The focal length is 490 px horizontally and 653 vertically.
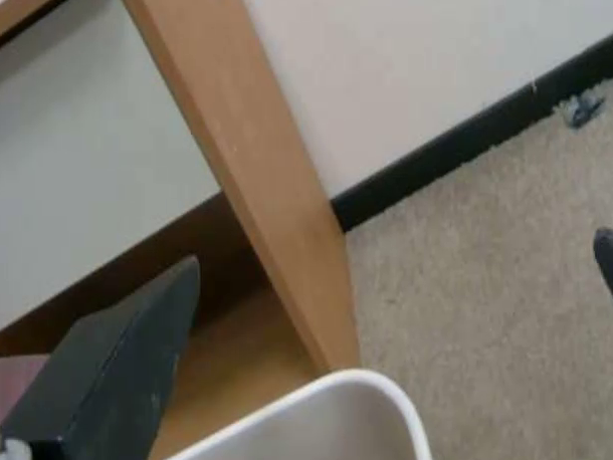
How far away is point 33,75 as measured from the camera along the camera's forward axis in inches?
15.46

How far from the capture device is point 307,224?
622 millimetres

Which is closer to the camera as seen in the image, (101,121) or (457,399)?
(101,121)

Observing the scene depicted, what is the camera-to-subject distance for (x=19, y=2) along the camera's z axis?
1.139 ft

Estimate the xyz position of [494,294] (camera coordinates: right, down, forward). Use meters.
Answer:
(0.236, 0.060, 0.590)

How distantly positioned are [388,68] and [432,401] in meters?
0.396

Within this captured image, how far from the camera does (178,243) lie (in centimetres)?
82.4

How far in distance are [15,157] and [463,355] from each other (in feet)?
1.531

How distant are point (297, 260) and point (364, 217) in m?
0.301

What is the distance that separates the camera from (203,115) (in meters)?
0.421

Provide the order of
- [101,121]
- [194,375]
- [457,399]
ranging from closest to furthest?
[101,121] < [457,399] < [194,375]

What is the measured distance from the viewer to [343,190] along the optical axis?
841 millimetres

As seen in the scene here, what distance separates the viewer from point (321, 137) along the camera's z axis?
799 millimetres

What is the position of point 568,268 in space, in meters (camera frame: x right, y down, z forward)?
(0.316, 0.035, 0.559)

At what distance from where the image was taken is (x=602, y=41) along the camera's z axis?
29.33 inches

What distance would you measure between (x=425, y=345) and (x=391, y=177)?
0.909 ft

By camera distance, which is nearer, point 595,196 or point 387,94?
point 595,196

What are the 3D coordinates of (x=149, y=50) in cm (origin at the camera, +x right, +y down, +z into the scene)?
(-12.0, -10.5, 39.1)

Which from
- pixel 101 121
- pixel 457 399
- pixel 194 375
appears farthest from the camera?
pixel 194 375

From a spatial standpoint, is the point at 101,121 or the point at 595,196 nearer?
the point at 101,121

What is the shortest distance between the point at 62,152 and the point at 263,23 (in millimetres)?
371

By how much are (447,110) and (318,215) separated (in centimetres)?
27.4

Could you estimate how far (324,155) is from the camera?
0.814 m
